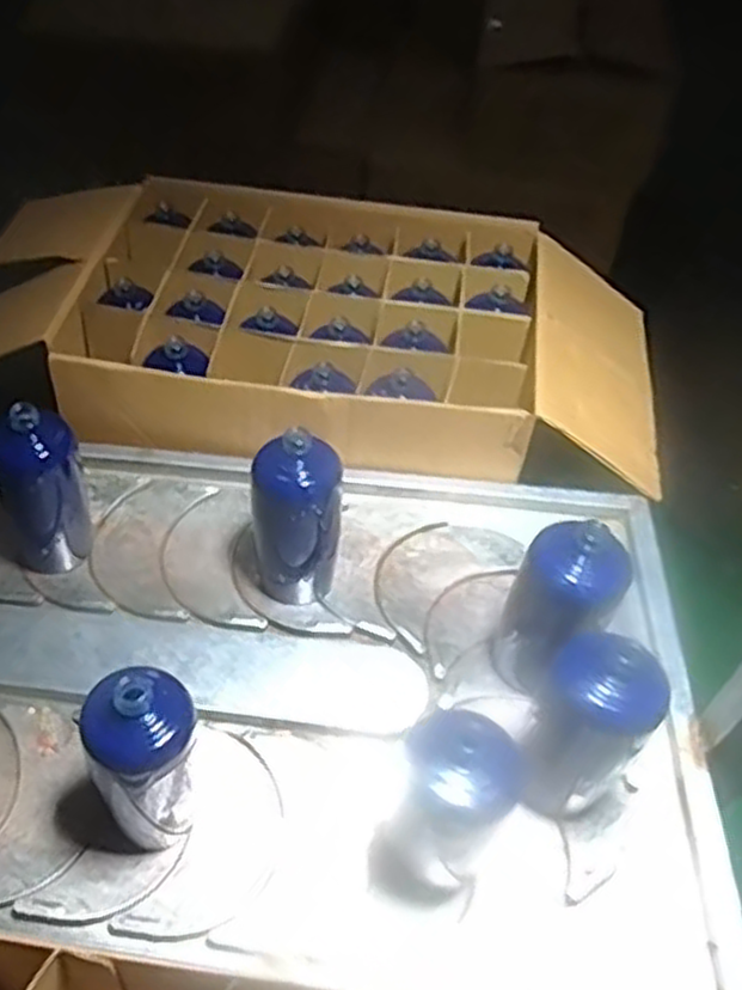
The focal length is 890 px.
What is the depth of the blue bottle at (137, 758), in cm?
68.5
